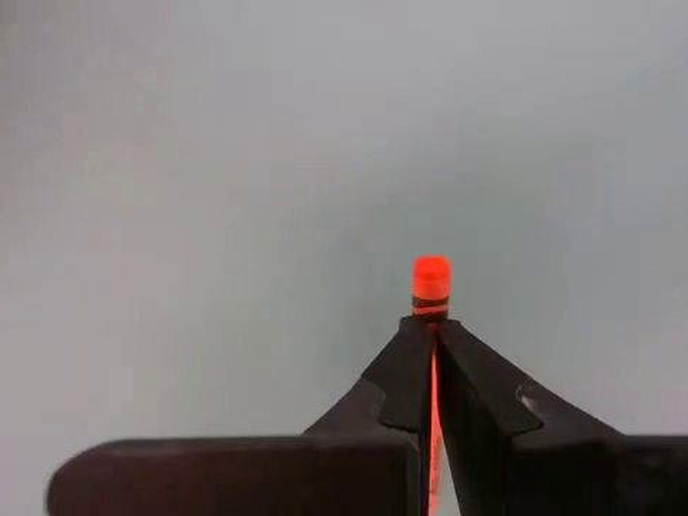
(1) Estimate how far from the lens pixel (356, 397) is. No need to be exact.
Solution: Roughly 69 millimeters
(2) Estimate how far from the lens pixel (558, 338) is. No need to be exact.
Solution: Roughly 121 millimeters
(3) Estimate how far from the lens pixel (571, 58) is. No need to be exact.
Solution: Roughly 108 millimeters
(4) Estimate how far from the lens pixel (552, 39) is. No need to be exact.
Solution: Roughly 107 millimeters
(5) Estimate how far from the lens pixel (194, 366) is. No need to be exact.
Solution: Roughly 128 millimeters
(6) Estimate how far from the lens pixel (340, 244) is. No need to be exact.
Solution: Roughly 120 millimeters
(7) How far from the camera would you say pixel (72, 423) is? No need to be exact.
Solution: Roughly 133 millimeters
